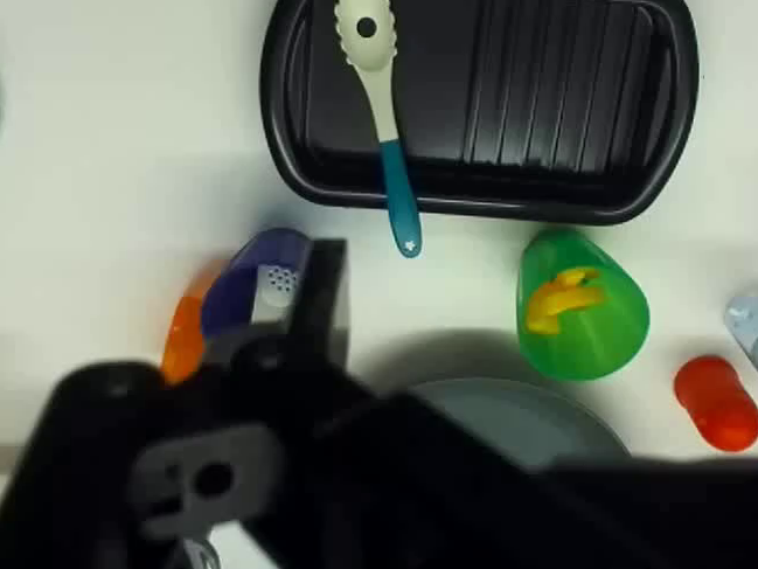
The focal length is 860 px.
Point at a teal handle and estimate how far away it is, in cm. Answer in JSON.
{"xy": [394, 166], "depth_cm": 50.8}
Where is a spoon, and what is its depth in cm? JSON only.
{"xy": [363, 8], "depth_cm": 50.4}
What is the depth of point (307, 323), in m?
0.126
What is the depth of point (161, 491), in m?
0.108
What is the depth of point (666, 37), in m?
0.501
